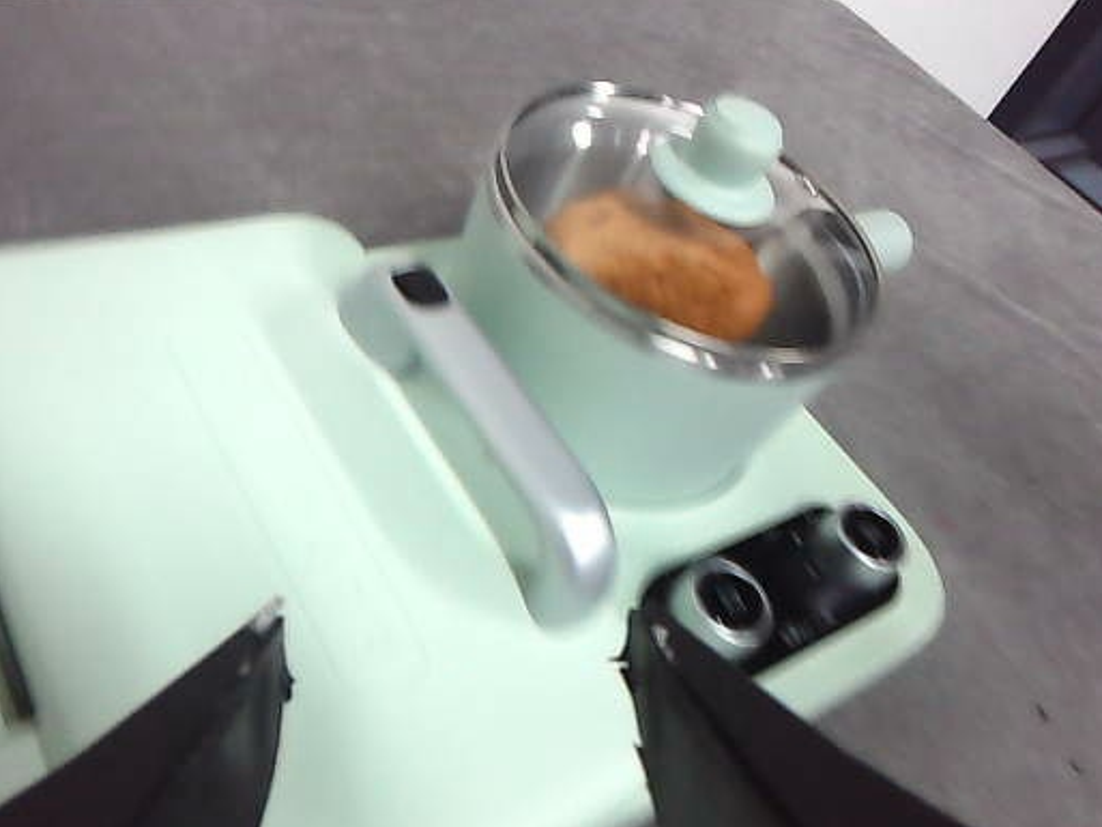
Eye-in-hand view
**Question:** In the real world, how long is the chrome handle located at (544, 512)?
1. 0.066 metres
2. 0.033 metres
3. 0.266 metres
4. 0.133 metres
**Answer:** 4

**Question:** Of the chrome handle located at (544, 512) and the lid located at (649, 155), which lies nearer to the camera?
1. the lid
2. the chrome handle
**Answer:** 2

